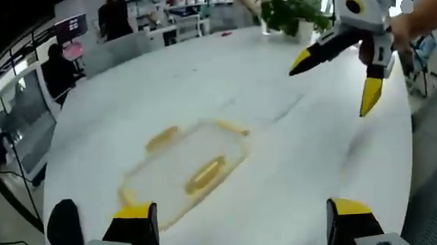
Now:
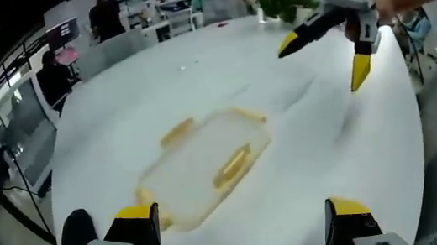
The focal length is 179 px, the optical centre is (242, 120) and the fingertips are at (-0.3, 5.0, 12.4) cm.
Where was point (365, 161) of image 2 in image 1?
[347, 181]
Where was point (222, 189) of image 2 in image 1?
[194, 195]
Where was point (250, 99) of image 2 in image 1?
[237, 112]
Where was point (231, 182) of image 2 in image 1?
[204, 190]
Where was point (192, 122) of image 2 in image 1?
[176, 131]
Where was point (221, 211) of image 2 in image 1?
[192, 217]
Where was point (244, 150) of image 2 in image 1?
[217, 162]
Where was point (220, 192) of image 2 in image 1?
[192, 198]
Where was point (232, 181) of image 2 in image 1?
[205, 189]
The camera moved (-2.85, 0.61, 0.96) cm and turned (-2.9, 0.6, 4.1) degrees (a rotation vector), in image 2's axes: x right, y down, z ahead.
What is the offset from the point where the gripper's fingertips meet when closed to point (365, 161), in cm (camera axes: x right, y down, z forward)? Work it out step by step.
Match in image 1: (347, 181)
Lens distortion: too large to triangulate
Depth: about 18.6 cm
Right of the camera: about 15.8 cm
Down from the camera: about 5.2 cm
From the fingertips = (right, down, depth) - fingertips = (15.8, 5.2, 18.6) - (-0.3, 5.0, 12.4) = (16.1, 0.2, 6.2) cm
Is that point where the fingertips would close? no
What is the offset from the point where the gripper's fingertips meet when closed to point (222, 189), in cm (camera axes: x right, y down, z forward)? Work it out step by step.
Match in image 1: (194, 195)
Lens distortion: too large to triangulate
Depth: about 17.4 cm
Right of the camera: about -2.1 cm
Down from the camera: about 7.0 cm
From the fingertips = (right, down, depth) - fingertips = (-2.1, 7.0, 17.4) - (-0.3, 5.0, 12.4) = (-1.8, 2.0, 5.0) cm
Is that point where the fingertips would close? no
